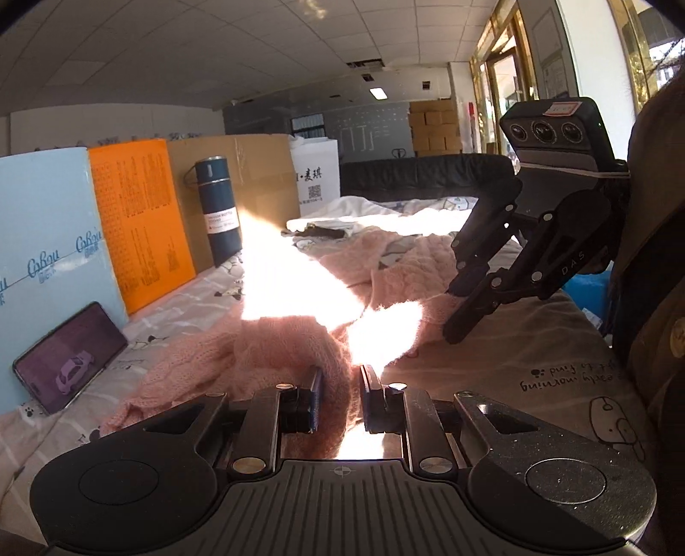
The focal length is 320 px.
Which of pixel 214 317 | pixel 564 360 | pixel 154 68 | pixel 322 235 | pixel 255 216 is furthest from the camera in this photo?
pixel 154 68

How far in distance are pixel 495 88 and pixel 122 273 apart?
4.830 m

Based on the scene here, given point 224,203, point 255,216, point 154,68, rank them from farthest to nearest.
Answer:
point 154,68, point 255,216, point 224,203

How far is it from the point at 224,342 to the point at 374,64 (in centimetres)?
553.0

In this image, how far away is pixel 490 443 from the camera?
0.063 metres

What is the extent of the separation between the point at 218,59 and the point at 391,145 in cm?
384.1

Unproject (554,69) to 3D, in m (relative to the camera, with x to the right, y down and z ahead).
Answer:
(1.003, -1.075, 0.985)

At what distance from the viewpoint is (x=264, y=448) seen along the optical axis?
0.222 ft

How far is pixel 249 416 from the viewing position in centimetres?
8.2

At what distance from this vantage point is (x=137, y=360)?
10.83 inches

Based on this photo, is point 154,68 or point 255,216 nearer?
point 255,216

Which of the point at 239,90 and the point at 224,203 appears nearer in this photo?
the point at 224,203

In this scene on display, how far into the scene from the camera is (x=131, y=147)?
16.25 inches

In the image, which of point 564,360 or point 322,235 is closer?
point 564,360

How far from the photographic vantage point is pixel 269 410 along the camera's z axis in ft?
0.284

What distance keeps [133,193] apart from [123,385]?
353 mm

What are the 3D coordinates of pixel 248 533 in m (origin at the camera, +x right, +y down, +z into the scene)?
(-0.016, 0.041, 0.041)

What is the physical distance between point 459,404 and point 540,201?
183mm

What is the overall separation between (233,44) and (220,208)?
365.3 centimetres

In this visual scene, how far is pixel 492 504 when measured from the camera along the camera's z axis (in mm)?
46

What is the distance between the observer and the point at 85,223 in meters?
0.309

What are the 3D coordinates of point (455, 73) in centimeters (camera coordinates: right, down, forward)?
(182.2, -360.8, 406.4)

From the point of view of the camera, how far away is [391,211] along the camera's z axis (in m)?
0.768
